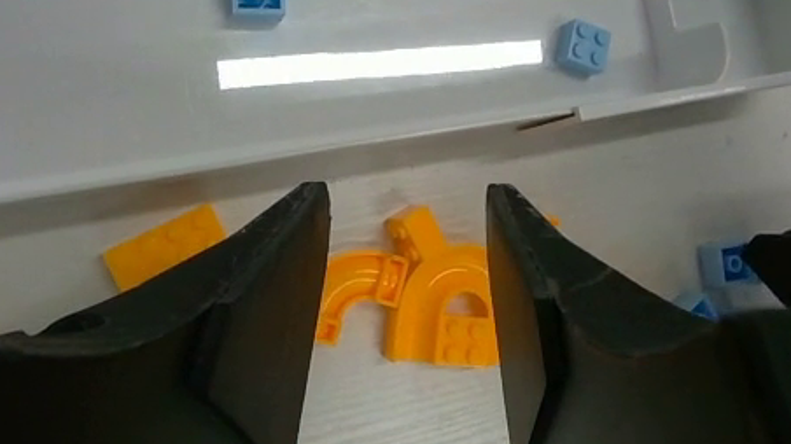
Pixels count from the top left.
<question>If the arms must not cross, with one working from the image's left and the other from its right, which object goes to the right arm, the orange curved lego near (363, 275) or the blue brick near (725, 266)?</question>
<answer>the blue brick</answer>
<question>After mirroring the image left-to-right, would the orange curved lego near (363, 275) sit to the right or left of the blue lego near (585, 42)?</question>
<answer>right</answer>
<question>Should the camera swing right or left to bring the blue lego near (585, 42) toward the centre of the view?</question>
<answer>right</answer>
<question>Sweeping sideways from the photo's centre, which direction gets you to the blue brick near (725, 266) before you hit the edge, right or left?</question>
<answer>right</answer>
